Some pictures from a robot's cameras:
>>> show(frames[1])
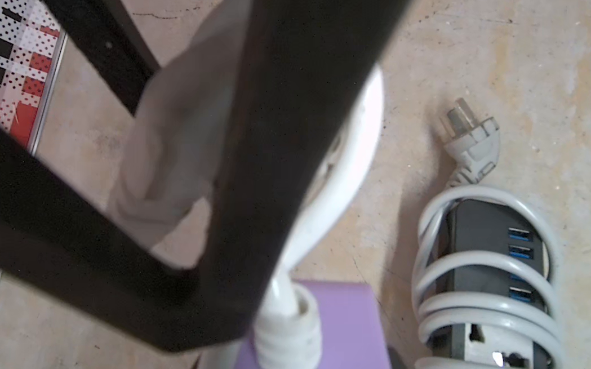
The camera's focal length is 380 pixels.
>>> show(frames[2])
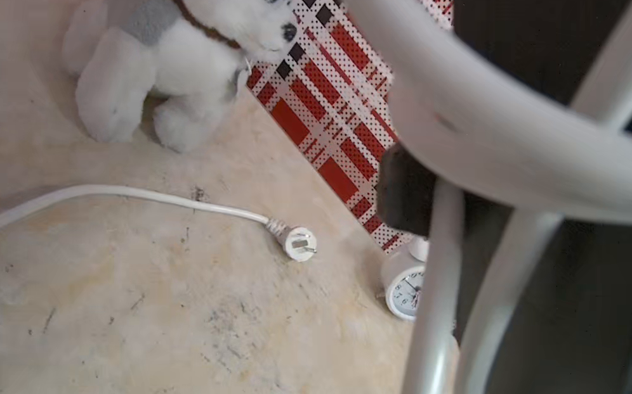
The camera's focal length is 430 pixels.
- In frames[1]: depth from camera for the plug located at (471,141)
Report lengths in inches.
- about 9.3 inches
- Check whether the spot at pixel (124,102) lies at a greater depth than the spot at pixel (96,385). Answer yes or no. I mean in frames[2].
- yes
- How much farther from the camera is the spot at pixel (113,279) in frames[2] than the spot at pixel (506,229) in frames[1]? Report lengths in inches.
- 5.2 inches
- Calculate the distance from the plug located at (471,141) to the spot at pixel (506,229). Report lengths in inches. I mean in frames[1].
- about 2.1 inches
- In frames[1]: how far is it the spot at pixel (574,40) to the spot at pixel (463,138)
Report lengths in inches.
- about 4.1 inches
